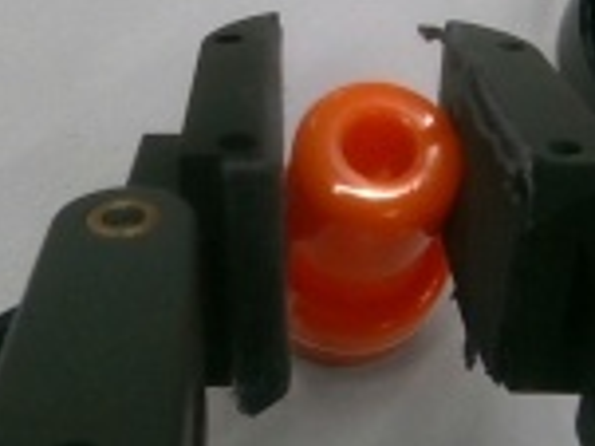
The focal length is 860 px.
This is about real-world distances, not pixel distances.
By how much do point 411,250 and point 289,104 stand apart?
40mm

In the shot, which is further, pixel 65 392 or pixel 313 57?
pixel 313 57

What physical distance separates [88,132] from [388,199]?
5.2 centimetres

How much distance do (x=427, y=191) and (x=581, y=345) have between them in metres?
0.02

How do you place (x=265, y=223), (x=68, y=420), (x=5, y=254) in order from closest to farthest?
(x=68, y=420) → (x=265, y=223) → (x=5, y=254)

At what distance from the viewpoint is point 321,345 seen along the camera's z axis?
0.352 ft

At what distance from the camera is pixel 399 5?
0.14 meters

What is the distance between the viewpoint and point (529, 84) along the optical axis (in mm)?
92

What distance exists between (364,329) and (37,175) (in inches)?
2.07

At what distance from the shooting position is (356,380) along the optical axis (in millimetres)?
112

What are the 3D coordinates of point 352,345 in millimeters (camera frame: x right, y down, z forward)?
(7, 15, 105)

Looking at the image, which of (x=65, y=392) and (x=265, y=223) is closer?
(x=65, y=392)

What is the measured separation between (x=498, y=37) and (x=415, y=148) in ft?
0.06

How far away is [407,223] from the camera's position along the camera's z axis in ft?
0.31

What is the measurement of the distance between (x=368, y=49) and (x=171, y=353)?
8.5cm

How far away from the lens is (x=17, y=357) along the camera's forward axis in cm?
6.1

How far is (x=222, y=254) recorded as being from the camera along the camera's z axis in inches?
3.25

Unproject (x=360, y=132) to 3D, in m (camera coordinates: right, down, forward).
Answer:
(0.007, -0.010, 0.097)

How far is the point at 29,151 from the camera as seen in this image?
122mm

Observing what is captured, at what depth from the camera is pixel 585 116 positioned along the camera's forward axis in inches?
3.37

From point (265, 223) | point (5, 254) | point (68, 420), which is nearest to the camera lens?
point (68, 420)

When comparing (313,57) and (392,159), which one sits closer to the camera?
(392,159)

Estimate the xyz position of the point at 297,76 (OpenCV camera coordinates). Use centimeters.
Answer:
(0.0, -2.3, 13.1)
